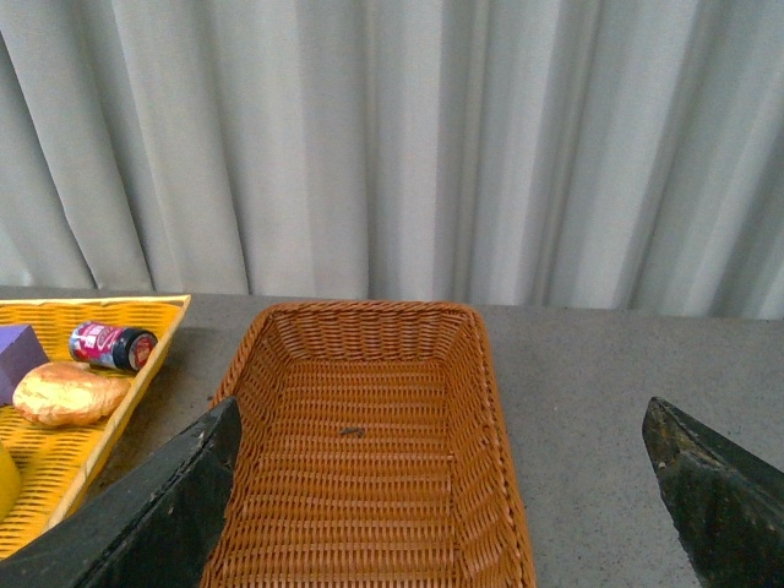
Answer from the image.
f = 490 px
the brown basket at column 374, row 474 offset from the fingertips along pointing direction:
20.7 cm
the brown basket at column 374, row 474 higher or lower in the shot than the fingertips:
lower
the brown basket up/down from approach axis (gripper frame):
26.5 cm down
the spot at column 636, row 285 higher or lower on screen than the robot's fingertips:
higher
